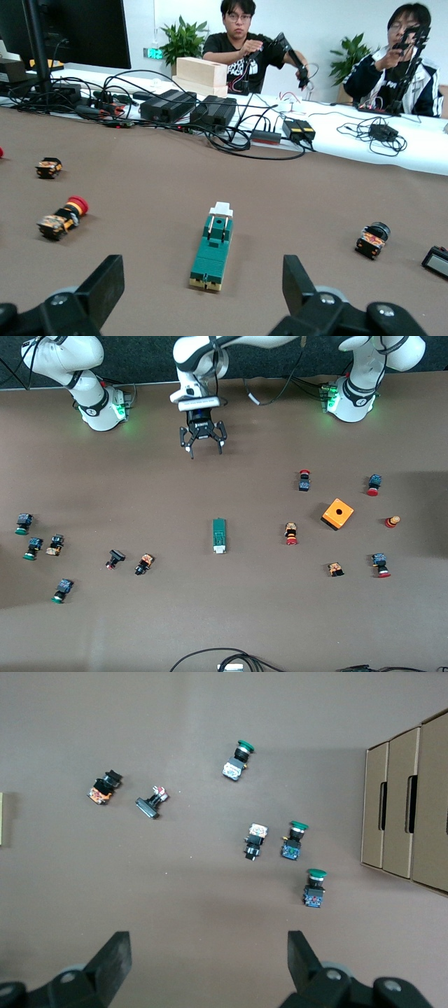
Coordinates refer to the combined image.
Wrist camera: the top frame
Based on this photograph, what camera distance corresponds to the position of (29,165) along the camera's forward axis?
2.006 feet

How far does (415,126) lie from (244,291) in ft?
3.956

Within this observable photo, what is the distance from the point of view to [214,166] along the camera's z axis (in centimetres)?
68.4

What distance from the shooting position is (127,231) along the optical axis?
0.459 metres

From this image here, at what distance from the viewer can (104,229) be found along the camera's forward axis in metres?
0.458

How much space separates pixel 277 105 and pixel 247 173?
0.650m

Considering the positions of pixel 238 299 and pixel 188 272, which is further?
pixel 188 272

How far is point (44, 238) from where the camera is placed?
0.428 metres

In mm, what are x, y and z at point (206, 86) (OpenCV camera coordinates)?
(-95, -403, 1300)

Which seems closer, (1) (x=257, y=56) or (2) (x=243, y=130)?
(2) (x=243, y=130)

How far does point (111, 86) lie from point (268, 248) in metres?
1.055

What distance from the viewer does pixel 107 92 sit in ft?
3.141

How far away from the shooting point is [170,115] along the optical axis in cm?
90.0

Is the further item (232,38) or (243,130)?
(232,38)

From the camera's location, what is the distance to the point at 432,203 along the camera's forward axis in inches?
24.55

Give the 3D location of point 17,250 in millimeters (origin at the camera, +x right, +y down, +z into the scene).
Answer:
(-312, 119, 404)

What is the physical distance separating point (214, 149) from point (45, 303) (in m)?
0.677
